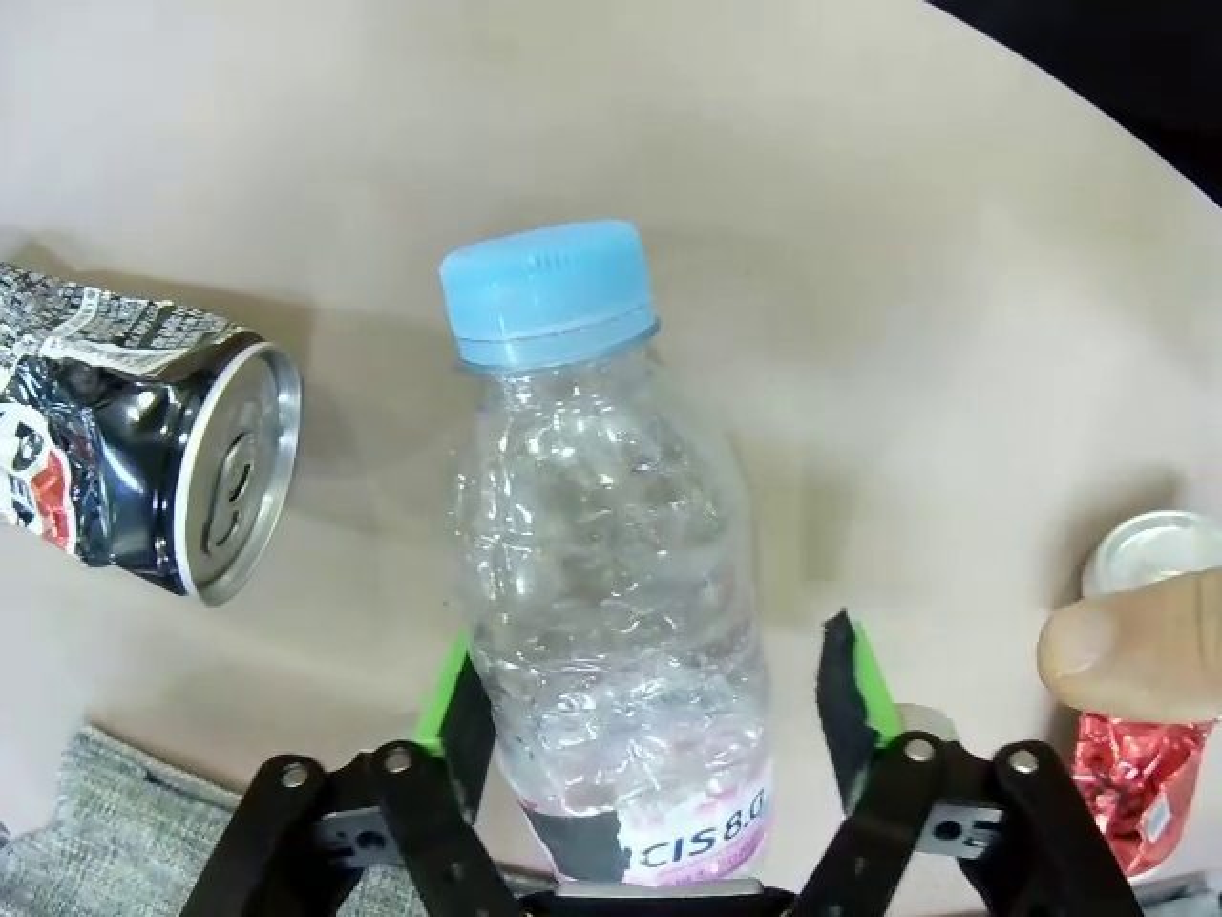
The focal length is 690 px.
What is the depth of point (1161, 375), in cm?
13.3
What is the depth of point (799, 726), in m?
0.178
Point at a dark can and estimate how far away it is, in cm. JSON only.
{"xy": [149, 415], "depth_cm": 9.4}
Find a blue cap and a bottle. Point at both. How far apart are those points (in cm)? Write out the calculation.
Blue cap: at (558, 295), depth ≈ 9.0 cm
Bottle: at (604, 533), depth ≈ 10.5 cm
Gap across the image ≈ 3.4 cm
Depth gap = 10.5 − 9.0 = 1.5 cm
Distance = √(gap across the image² + depth gap²) = √(3.4² + 1.5²) = 3.7 cm
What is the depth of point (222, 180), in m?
0.117
